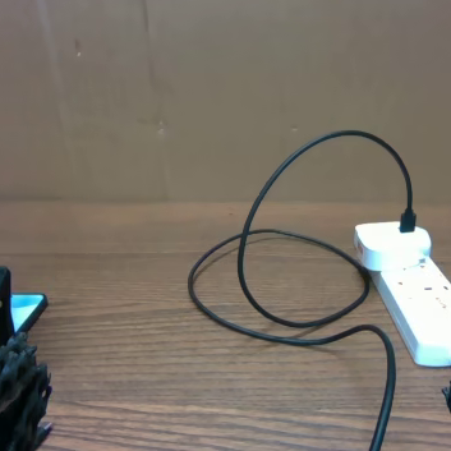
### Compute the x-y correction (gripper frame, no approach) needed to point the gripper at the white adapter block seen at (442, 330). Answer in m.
right: 0.148 / down: 0.146

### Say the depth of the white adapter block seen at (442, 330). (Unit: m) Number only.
0.330

